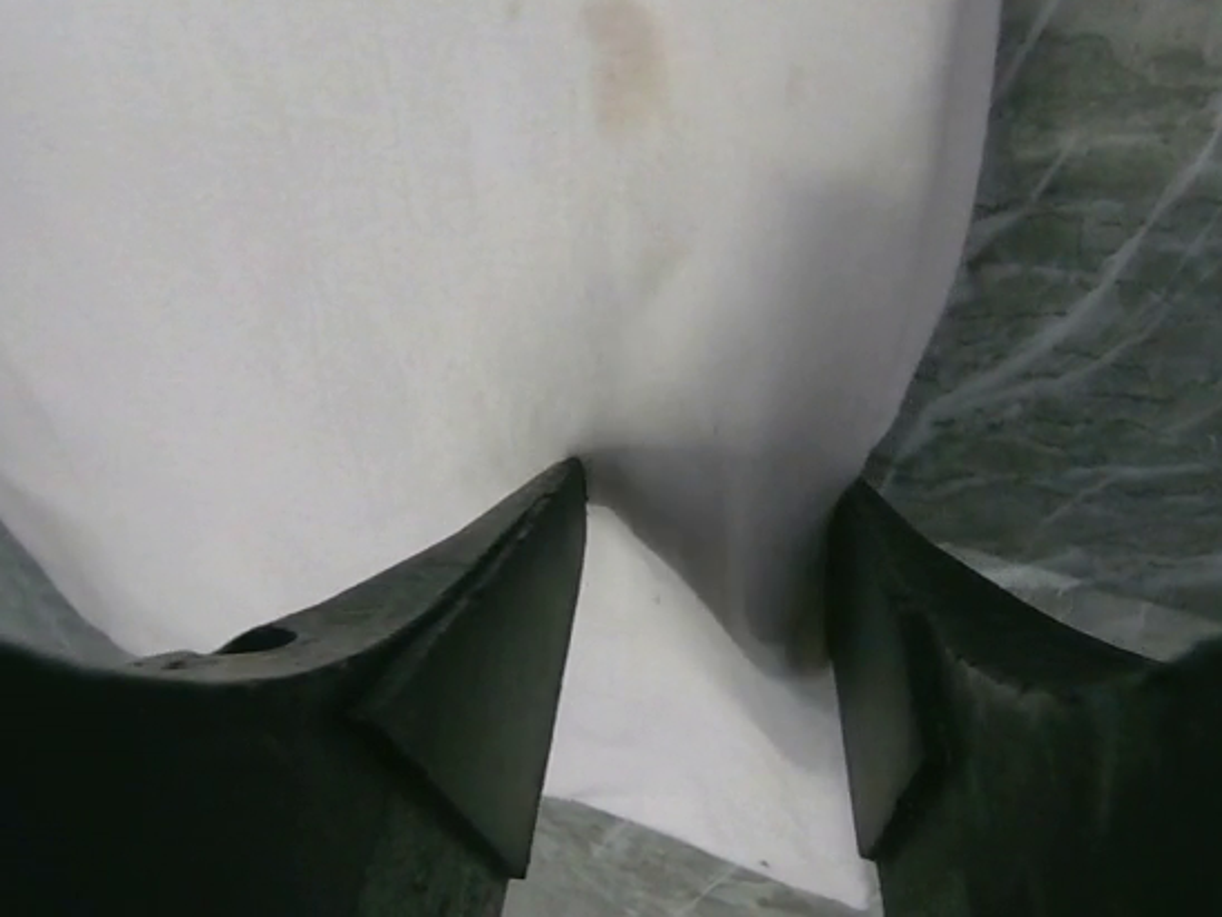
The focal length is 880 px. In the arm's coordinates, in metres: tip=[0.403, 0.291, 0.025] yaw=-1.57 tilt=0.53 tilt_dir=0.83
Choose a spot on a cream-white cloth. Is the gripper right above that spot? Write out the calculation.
Cream-white cloth: at (433, 170)
Going straight down, the gripper lands at: (700, 485)
Gap right in the image: about -0.036 m
Gap up in the image: about 0.053 m
Image right, in the arm's axes = (cos(yaw), sin(yaw)) = (cos(-1.57), sin(-1.57)) = (0.001, -1.000)
Image up, in the arm's axes = (-sin(yaw), cos(yaw)) = (1.000, 0.001)
Move = gap right * image right + gap up * image up = -0.036 * (0.001, -1.000) + 0.053 * (1.000, 0.001) = (0.053, 0.036) m
New position = tip + move = (0.403, 0.291) + (0.053, 0.036) = (0.456, 0.327) m
Distance to move = sqrt(0.053^2 + 0.036^2) = 0.064 m
Lined up (within 0.02 m)? 0.064 >= 0.02, so no
